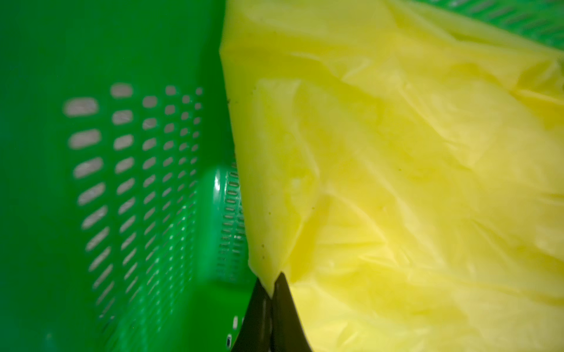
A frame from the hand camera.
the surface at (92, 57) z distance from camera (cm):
6.1
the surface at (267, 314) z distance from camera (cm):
7.0
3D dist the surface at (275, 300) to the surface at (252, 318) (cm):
1.1
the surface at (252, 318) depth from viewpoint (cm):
6.6
